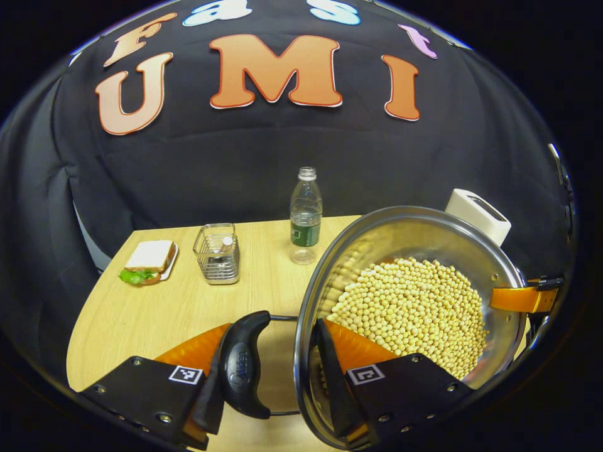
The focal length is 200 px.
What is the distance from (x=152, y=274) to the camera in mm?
332

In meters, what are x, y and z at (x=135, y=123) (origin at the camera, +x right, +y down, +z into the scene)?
(-0.457, -0.347, 0.353)

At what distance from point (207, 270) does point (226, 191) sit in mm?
326

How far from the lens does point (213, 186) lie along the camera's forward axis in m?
0.554

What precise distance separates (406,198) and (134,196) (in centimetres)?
101.3

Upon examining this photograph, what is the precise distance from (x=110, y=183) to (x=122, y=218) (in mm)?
183

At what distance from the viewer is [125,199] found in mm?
525

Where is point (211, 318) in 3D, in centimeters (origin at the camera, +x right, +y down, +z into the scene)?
(-14.9, 18.2, 28.5)

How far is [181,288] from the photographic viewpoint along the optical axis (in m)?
0.336

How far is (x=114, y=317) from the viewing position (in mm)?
228

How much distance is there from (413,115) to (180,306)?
84.7 cm

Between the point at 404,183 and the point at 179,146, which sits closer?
the point at 179,146

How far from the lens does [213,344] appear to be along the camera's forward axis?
86 millimetres

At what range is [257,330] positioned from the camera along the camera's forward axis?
4.31 inches

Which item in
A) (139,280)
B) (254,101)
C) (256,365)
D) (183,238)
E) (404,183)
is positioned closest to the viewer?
(256,365)

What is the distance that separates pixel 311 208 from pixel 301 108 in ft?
1.030

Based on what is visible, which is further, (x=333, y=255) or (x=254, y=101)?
(x=254, y=101)

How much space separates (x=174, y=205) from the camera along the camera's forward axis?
1.872 feet

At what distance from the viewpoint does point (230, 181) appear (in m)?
0.553

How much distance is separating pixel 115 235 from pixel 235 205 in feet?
1.865

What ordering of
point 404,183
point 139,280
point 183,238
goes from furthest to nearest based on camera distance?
1. point 404,183
2. point 183,238
3. point 139,280

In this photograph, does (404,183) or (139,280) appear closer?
(139,280)

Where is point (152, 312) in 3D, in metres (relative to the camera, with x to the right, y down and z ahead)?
(-0.275, 0.191, 0.270)
